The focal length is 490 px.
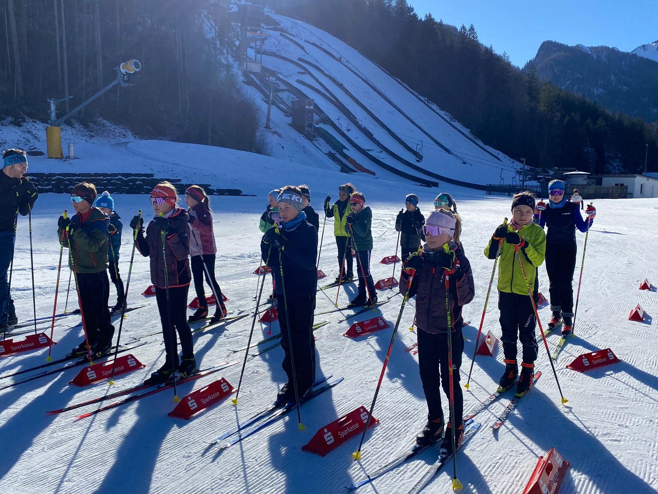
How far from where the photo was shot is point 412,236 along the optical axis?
764 centimetres

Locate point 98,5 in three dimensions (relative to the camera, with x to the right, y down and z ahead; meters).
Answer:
(-14.52, -15.24, 31.29)

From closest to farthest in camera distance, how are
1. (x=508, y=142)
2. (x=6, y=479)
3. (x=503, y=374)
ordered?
(x=6, y=479) < (x=503, y=374) < (x=508, y=142)

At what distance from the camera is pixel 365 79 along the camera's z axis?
204ft

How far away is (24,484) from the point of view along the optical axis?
3100 mm

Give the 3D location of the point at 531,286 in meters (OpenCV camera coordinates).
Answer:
(1.75, 0.34, 4.20)

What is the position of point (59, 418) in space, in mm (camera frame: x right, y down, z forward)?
(-2129, 1358, 3927)

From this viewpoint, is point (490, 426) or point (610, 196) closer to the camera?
point (490, 426)

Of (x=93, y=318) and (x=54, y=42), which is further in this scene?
(x=54, y=42)

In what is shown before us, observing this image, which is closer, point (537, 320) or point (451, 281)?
point (451, 281)

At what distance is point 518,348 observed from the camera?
5375mm

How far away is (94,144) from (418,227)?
22.3 meters

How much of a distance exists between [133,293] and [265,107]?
4040 centimetres

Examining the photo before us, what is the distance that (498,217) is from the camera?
19.3 metres

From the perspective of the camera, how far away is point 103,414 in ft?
13.2

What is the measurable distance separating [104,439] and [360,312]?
4.05 metres

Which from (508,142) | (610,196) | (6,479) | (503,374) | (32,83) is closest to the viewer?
(6,479)

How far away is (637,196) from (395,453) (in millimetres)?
45267

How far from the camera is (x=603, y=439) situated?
360cm

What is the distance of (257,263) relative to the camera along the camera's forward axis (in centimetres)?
1042

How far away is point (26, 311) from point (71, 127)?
75.7 ft

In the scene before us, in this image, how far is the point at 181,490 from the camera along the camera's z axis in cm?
304

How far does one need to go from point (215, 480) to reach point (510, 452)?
204 cm
